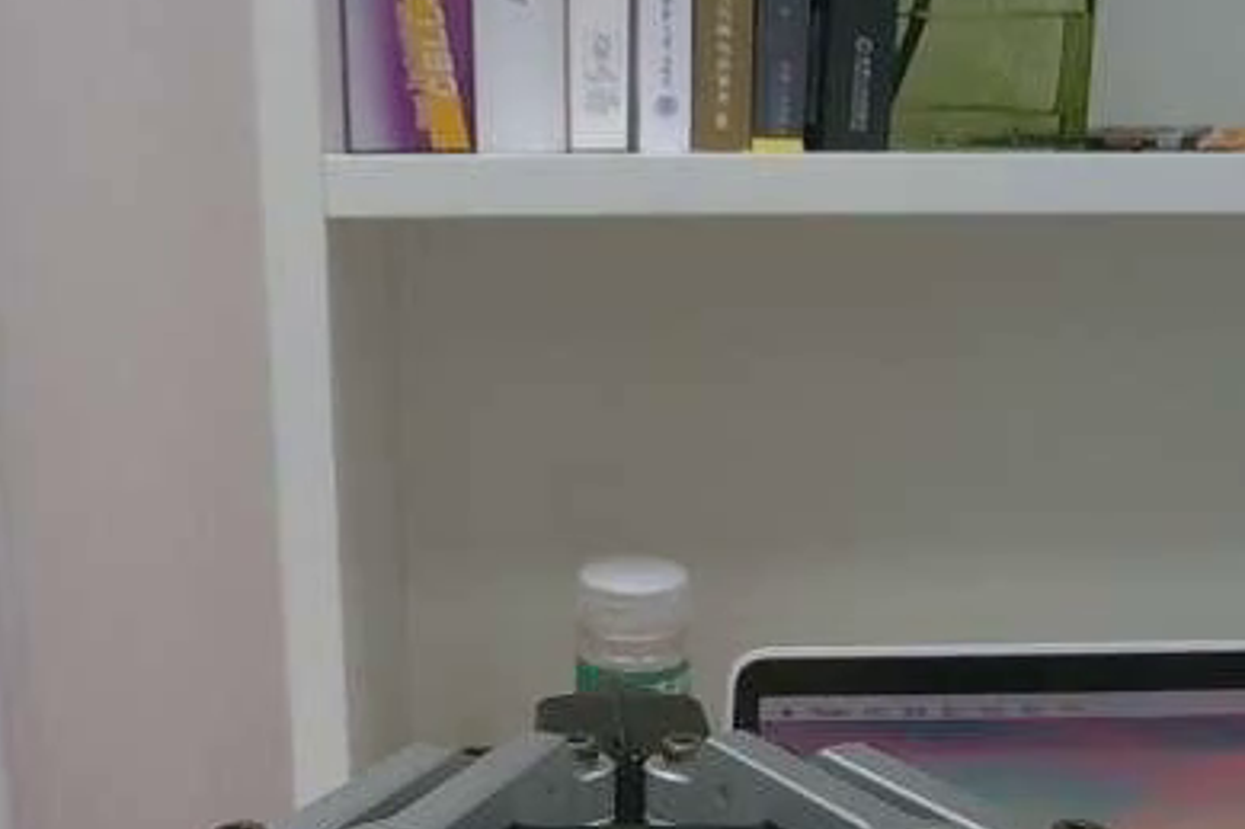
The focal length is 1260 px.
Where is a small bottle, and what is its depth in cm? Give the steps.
Pixel: (628, 600)
Opposite edges: (580, 625), (686, 625)
Span in pixels = 686 - 580 = 106 px
Real span ≈ 3.7 cm
Distance = focal length * real span / span in pixels = 1260 * 3.7 / 106 = 44.0 cm
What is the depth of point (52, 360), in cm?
63.2
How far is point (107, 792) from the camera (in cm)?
68.0
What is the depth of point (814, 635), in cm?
66.7
